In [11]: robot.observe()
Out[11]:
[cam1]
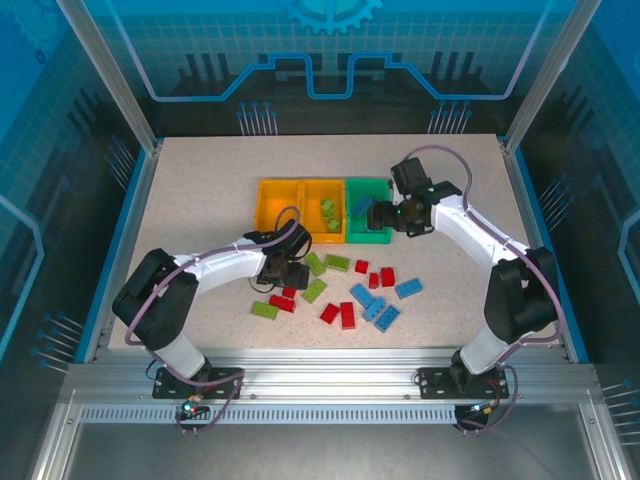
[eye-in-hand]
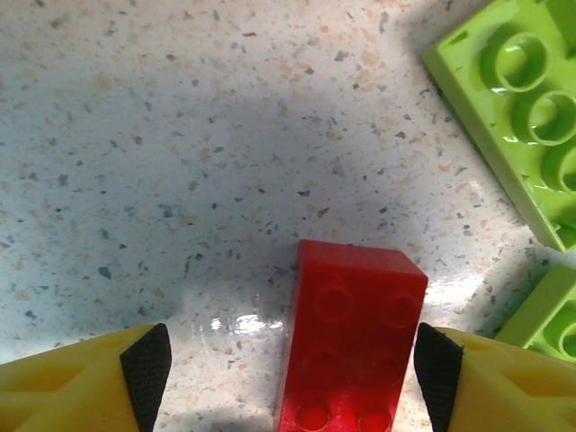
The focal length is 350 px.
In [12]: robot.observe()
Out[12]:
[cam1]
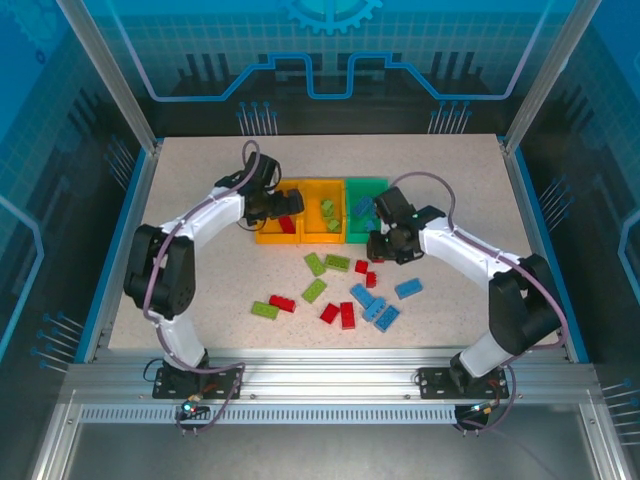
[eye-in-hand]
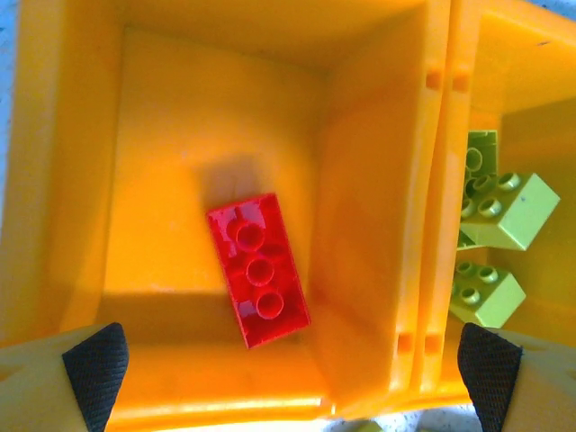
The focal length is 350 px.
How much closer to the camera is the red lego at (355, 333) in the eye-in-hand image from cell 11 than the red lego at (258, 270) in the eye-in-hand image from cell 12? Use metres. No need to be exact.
0.07 meters
